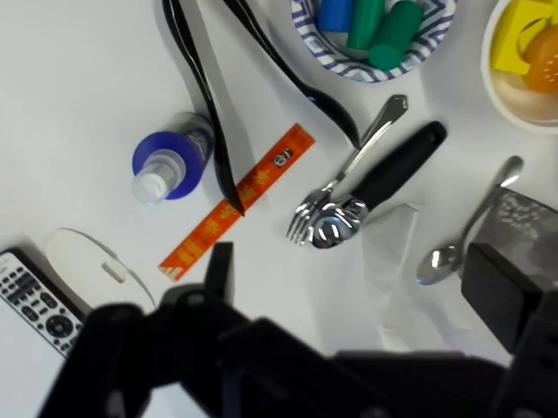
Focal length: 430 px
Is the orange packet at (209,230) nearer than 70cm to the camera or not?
yes
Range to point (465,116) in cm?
45.8cm
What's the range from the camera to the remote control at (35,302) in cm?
45.9cm
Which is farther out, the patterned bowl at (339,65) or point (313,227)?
point (313,227)
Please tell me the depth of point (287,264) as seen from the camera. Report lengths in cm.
49.8cm
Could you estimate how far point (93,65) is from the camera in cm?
41.6cm
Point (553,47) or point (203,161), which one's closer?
point (203,161)
